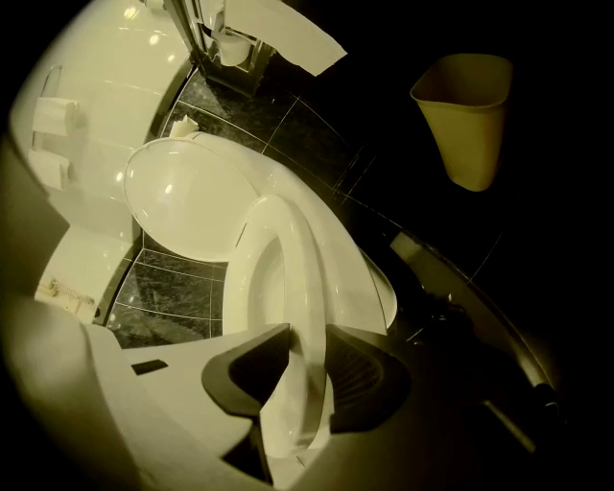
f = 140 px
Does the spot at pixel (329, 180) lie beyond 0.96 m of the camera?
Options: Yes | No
No
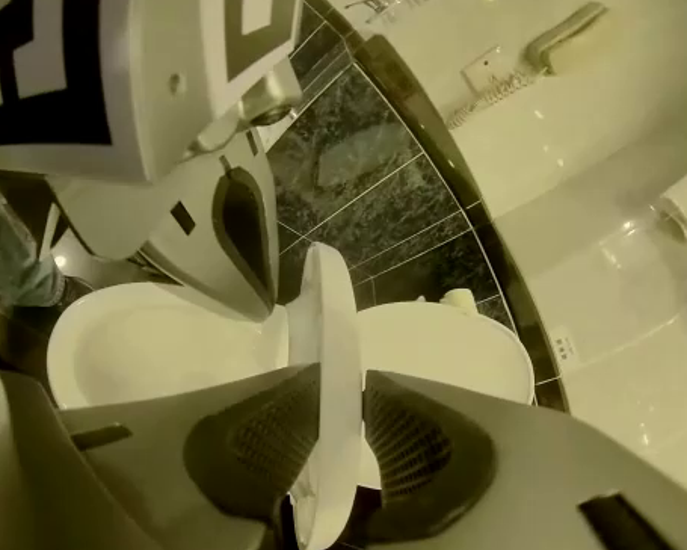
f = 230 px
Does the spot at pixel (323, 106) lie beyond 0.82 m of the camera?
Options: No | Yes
No
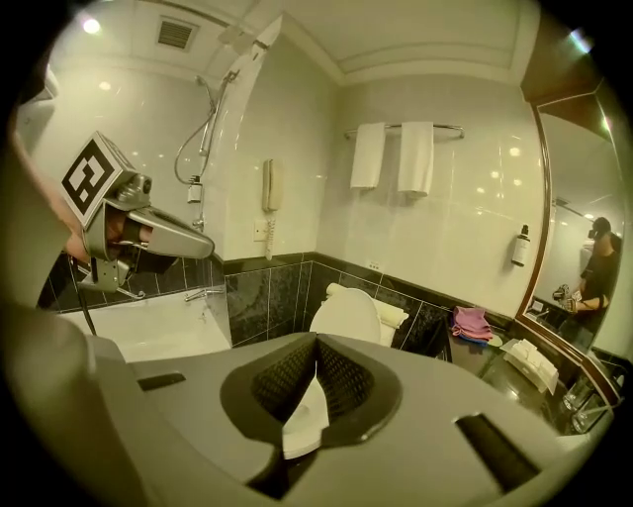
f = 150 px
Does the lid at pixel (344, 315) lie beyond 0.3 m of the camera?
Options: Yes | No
Yes
